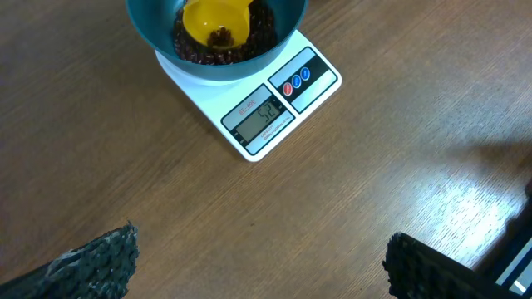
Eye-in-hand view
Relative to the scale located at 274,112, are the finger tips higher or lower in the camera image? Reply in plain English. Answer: The finger tips are lower in the camera image.
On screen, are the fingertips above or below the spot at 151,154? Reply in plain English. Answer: The fingertips appear below the spot at 151,154 in the picture.
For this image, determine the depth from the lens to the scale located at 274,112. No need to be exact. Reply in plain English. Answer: That's 313 mm.
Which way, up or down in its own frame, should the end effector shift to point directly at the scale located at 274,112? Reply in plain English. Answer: The gripper should go down.
